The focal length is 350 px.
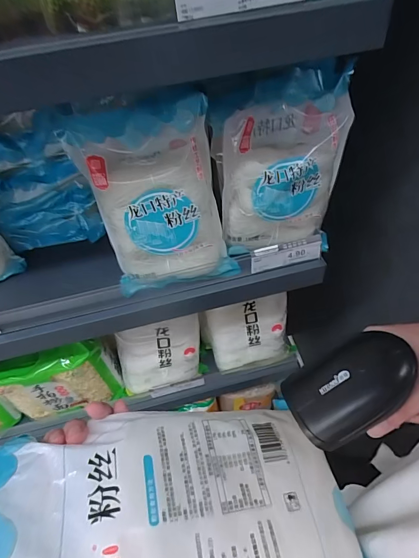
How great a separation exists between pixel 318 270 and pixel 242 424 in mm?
270

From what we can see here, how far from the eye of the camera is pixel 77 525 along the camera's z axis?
211mm

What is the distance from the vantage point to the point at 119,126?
14.27 inches

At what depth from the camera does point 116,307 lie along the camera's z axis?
46.9 centimetres

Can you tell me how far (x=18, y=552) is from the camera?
0.661 feet

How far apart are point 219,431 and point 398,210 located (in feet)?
1.60

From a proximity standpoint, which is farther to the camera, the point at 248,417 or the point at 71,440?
the point at 248,417

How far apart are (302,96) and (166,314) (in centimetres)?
31.5

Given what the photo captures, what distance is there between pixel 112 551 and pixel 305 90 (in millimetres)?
441

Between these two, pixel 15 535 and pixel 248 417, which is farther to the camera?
pixel 248 417

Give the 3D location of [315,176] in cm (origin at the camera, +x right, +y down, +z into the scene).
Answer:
(12.7, -12.3, 42.2)

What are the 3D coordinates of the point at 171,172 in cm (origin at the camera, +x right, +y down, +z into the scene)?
(-4.1, -11.5, 38.1)

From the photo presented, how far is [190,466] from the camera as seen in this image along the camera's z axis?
0.820 feet

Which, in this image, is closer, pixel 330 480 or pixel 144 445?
pixel 144 445

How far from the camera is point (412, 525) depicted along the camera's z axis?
0.24 metres

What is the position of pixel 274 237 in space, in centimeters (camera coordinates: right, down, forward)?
(9.2, -5.9, 49.8)

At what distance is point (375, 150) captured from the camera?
0.55 meters

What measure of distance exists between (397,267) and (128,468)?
0.58 meters

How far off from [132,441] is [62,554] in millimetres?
70

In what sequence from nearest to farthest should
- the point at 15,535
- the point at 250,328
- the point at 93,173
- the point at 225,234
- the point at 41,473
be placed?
1. the point at 15,535
2. the point at 41,473
3. the point at 93,173
4. the point at 225,234
5. the point at 250,328

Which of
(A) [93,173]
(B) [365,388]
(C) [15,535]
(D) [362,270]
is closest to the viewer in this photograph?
(C) [15,535]

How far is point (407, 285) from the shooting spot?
0.63 metres

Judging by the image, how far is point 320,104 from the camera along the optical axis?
0.39 meters
